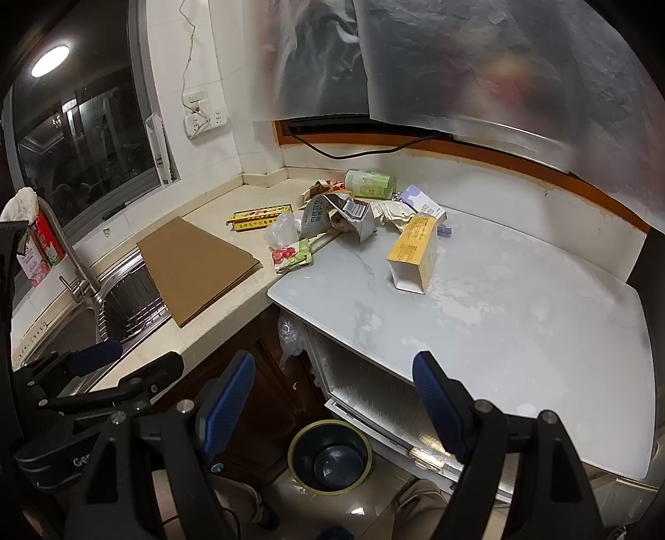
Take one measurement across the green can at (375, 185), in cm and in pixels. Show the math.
Actual size ≈ 11.4 cm
Opposite edges: (344, 182), (396, 187)
Size in pixels = √((396 - 344)² + (187 - 182)²) = 52 px
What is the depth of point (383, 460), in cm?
72.6
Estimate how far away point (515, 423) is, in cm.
6.3
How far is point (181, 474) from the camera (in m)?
0.043
